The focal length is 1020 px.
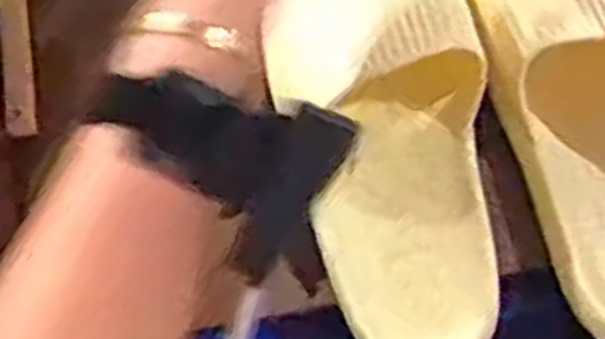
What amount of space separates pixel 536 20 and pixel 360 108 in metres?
0.099

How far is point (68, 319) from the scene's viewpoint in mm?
353

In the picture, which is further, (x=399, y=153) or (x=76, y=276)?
(x=399, y=153)

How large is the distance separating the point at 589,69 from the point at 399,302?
171 millimetres

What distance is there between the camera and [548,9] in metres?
0.488

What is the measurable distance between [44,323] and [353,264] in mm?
193

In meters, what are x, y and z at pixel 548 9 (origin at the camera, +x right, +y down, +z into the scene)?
(0.119, -0.078, 0.488)

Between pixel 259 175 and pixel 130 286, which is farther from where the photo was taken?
pixel 259 175

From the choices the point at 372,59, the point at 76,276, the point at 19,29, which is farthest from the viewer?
the point at 19,29

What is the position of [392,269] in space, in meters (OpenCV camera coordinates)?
(0.045, 0.050, 0.506)

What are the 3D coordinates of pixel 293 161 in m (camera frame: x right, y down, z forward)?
(-0.005, -0.004, 0.515)

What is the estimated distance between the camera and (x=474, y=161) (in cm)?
52.3

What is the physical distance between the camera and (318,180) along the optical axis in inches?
20.36

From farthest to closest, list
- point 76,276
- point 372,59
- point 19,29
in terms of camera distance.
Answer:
1. point 19,29
2. point 372,59
3. point 76,276

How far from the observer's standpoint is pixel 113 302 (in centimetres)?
35.9

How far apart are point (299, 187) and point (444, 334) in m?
0.102

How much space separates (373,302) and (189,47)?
189mm

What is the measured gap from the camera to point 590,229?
51.7cm

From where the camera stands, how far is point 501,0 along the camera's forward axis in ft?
1.678

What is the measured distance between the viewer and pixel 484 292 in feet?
1.653

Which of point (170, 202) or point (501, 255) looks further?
point (501, 255)

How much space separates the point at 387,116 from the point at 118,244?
7.92 inches

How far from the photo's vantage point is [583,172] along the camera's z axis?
20.29 inches
